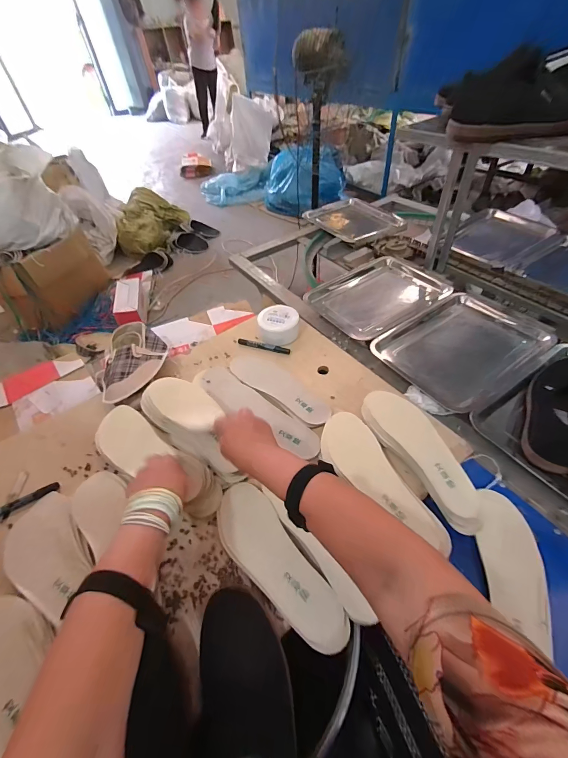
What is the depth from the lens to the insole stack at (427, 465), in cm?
56.9
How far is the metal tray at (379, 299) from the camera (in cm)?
93.3
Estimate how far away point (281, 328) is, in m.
0.79
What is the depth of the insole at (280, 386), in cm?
71.0
